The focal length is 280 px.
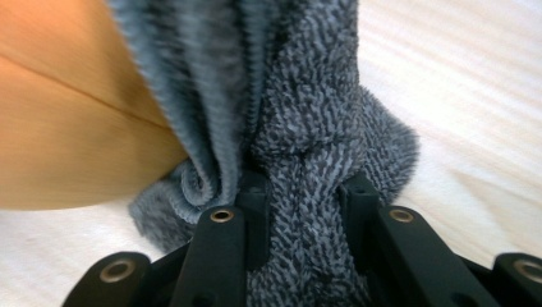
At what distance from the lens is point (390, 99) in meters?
0.132

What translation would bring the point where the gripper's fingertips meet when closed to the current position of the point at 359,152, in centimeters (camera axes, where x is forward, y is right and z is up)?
(-2.8, 1.8, 0.7)

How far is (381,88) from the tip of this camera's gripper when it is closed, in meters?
0.062

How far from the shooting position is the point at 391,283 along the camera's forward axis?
2.43 inches

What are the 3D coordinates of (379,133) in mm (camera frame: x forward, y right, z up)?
(107, 42, 8)

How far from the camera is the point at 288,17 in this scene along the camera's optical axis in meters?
0.069

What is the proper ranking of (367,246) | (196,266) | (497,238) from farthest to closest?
(497,238) → (367,246) → (196,266)

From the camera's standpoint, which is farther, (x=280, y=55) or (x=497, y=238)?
(x=497, y=238)

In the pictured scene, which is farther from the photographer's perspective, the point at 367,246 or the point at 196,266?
the point at 367,246

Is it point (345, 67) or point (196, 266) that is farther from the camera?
point (345, 67)

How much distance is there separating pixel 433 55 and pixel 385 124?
0.061 metres

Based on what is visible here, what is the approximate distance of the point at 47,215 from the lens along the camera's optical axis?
0.375 feet

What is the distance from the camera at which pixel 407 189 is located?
0.108m

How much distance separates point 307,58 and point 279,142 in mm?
24

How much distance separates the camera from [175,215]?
0.302 feet

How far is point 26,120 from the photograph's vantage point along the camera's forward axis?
7.0cm

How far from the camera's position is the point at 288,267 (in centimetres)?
7.3

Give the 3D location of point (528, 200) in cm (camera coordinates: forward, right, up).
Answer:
(12.4, 11.6, -2.1)

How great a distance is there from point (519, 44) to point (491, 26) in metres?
0.016

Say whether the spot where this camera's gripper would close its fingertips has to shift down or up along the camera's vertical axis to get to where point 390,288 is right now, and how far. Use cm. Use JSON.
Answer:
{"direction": "down", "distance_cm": 2.4}

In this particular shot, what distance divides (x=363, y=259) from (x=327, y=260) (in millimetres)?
11

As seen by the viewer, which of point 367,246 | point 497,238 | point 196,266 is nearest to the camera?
point 196,266

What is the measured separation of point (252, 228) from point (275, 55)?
0.151 ft

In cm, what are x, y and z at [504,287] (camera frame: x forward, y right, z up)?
(5.6, 4.8, -2.7)

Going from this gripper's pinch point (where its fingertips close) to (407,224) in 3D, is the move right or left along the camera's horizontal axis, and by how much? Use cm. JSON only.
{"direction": "right", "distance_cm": 2.4}

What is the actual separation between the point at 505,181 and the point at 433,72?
60 mm

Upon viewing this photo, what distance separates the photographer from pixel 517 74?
13.8cm
